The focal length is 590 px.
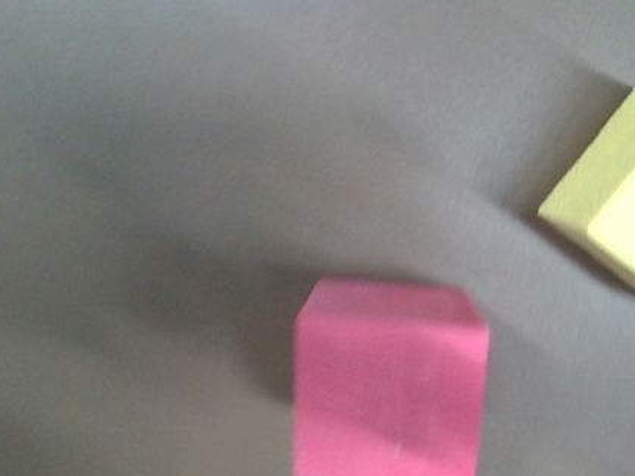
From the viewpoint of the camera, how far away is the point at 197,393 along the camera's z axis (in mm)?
251

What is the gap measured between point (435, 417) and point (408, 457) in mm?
16

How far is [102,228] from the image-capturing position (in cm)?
24.7

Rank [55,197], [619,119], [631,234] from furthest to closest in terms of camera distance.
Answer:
[55,197] > [619,119] > [631,234]

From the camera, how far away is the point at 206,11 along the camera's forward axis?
0.758ft

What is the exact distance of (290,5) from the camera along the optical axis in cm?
22.7

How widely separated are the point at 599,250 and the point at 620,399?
85mm

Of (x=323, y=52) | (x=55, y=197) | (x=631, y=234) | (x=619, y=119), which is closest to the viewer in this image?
(x=631, y=234)

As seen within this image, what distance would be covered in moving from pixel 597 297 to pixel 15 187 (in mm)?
238

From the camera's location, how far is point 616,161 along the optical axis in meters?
0.18

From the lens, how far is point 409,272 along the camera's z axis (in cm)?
23.4

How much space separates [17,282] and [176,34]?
121mm

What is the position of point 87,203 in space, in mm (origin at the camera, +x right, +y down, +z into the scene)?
(-92, -13, 246)

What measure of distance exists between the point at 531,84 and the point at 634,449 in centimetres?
15.7

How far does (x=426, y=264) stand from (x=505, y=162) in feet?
0.16

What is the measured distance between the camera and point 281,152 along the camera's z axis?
9.21 inches

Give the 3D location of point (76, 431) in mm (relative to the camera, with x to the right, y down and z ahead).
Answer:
(-104, 85, 259)

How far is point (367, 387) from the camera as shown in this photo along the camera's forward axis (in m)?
0.18

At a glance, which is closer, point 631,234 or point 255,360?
point 631,234

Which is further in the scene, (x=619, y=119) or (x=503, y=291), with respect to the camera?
(x=503, y=291)

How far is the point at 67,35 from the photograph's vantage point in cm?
23.9

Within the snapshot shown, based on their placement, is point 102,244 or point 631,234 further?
point 102,244

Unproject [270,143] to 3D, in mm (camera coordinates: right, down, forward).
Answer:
(-18, -36, 234)
